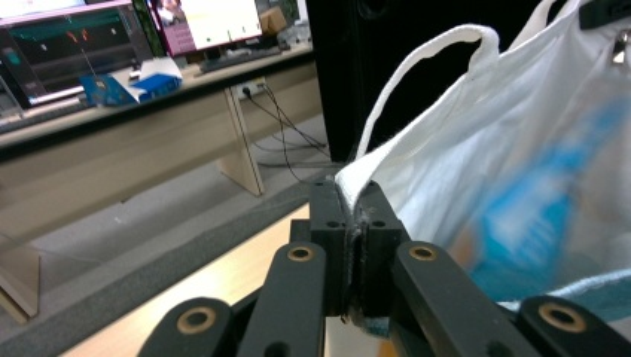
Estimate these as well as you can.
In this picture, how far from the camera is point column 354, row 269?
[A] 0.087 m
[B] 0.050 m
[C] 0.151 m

A

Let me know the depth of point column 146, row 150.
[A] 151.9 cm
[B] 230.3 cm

A

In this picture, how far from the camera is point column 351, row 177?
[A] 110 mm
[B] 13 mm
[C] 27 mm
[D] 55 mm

A

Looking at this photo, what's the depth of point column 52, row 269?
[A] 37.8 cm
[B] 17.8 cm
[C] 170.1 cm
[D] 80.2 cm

C

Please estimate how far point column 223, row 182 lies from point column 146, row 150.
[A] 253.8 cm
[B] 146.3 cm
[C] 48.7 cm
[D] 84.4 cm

D

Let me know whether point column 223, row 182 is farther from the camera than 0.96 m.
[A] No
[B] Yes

B

